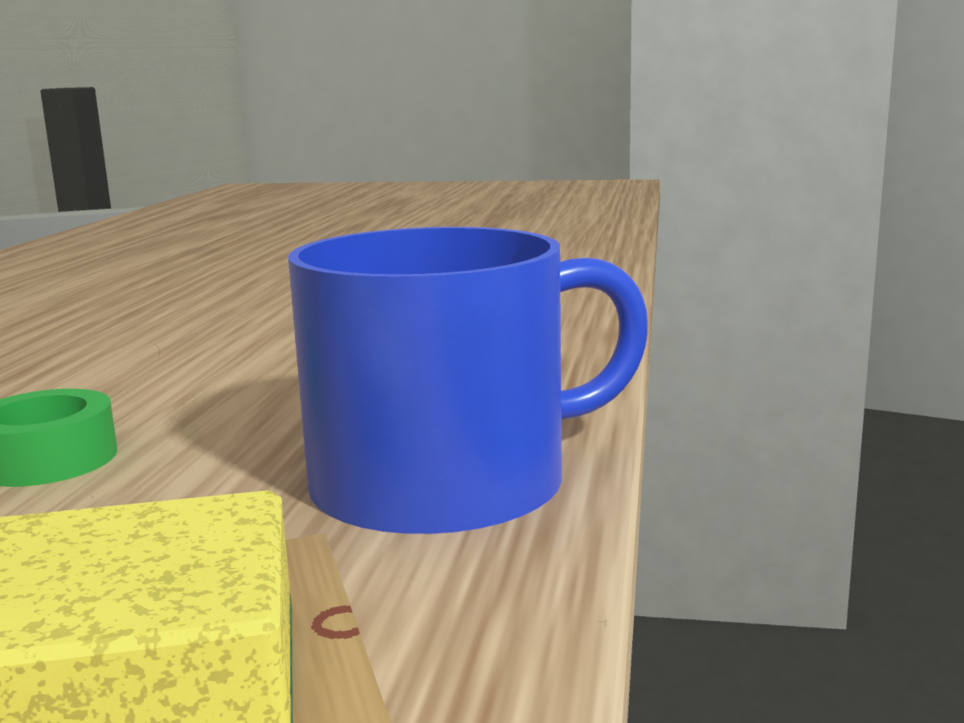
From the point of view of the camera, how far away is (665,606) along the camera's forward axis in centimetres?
198.9

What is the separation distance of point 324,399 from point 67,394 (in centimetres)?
13.1

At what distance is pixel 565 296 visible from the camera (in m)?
0.585

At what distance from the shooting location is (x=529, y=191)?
41.31 inches

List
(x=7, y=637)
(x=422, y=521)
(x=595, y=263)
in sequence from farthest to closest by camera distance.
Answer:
(x=595, y=263), (x=422, y=521), (x=7, y=637)

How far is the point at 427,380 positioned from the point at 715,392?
162.6cm

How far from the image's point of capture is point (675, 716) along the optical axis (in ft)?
5.595

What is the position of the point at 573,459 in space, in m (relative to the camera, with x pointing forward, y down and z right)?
(0.349, 0.034, 0.031)

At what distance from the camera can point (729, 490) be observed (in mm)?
1898

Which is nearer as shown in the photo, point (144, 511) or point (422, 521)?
point (144, 511)

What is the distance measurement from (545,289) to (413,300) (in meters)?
0.042

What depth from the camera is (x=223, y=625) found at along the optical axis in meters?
0.187

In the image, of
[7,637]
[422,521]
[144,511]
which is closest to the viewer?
[7,637]

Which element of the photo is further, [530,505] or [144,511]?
[530,505]

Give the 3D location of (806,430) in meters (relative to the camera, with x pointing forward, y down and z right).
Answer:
(1.839, 0.125, 0.588)

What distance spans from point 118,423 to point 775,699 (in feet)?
5.219

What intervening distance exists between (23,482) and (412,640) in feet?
0.558

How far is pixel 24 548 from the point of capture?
0.220 m

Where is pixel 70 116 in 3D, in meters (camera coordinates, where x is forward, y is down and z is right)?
(2.581, -0.624, -1.047)

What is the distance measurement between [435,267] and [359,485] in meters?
0.093

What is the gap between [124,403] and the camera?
422 millimetres

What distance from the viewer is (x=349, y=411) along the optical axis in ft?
0.962
